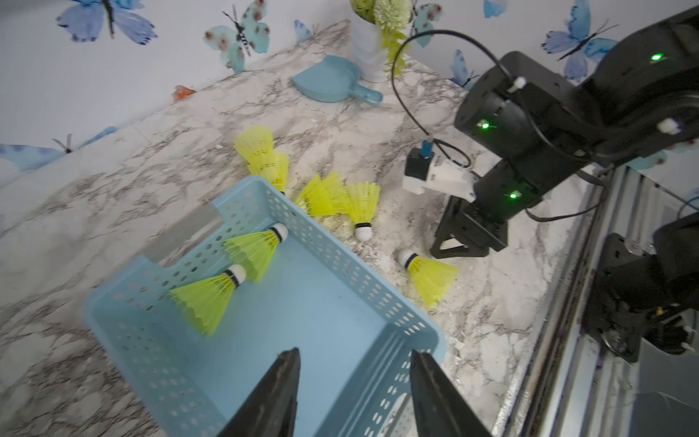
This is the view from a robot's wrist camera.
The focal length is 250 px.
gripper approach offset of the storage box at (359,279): 17.8 cm
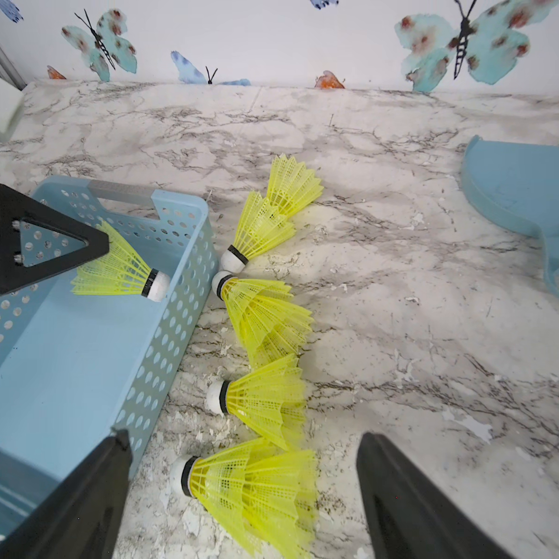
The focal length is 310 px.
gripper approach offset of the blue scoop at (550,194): 25.4 cm
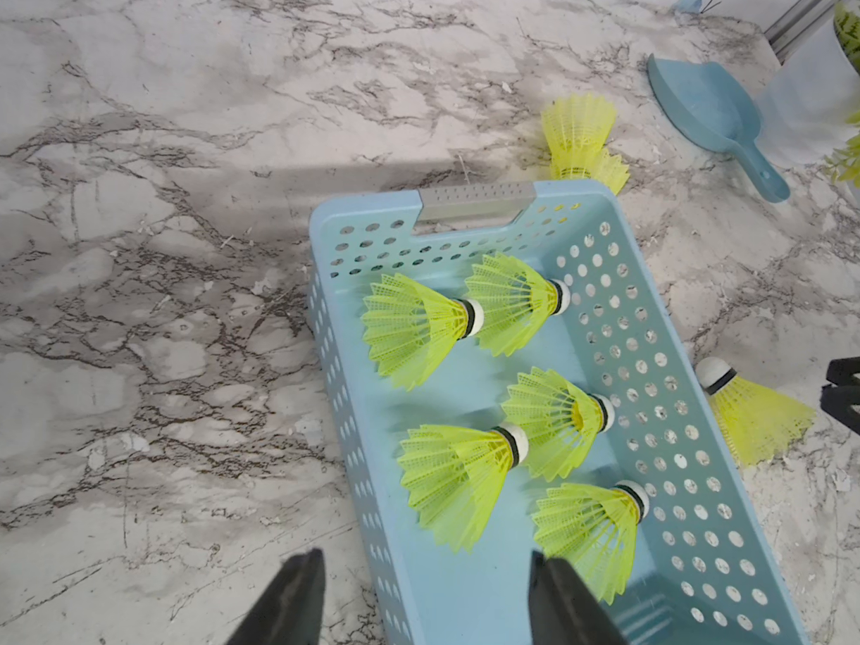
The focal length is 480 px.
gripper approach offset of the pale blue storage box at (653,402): 18.6 cm
